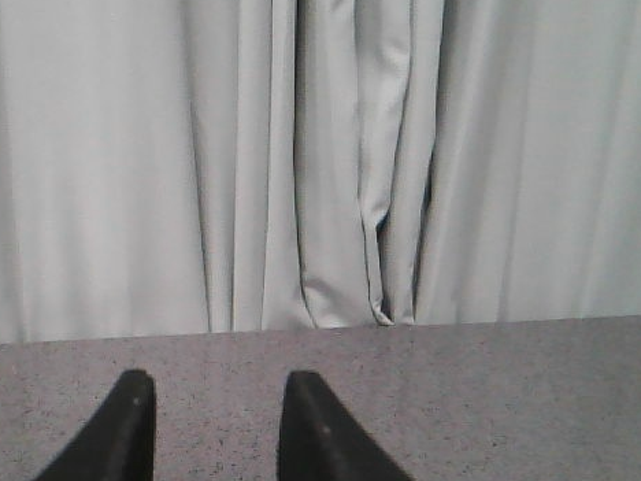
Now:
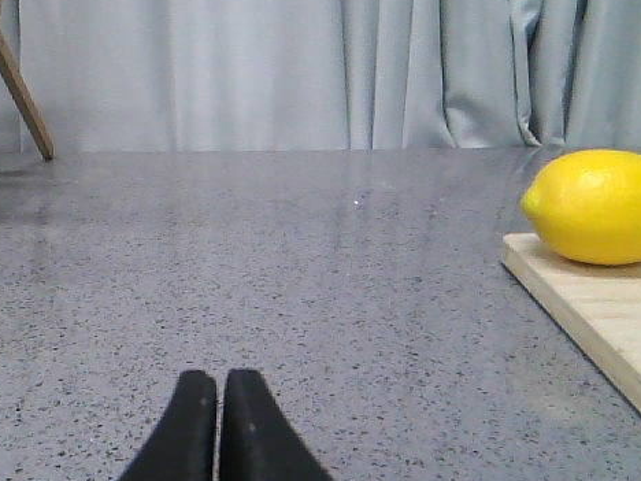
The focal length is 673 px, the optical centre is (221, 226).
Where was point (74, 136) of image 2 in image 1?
out of view
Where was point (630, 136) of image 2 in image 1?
[472, 313]
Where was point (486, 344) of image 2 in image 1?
out of view
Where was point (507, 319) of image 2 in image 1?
out of view
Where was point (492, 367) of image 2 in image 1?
out of view
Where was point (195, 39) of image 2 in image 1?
[42, 223]
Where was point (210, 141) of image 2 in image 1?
[61, 326]
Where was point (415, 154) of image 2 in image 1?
[275, 342]
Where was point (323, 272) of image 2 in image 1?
out of view
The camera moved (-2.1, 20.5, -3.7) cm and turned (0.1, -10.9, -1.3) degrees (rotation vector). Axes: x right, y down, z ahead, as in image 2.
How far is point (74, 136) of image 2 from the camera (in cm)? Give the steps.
Match in image 1: out of view, so can't triangulate
Depth by eye ≈ 77.5 cm
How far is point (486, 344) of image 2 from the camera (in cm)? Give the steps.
Match in image 1: out of view, so can't triangulate
Depth by eye ≈ 34.3 cm
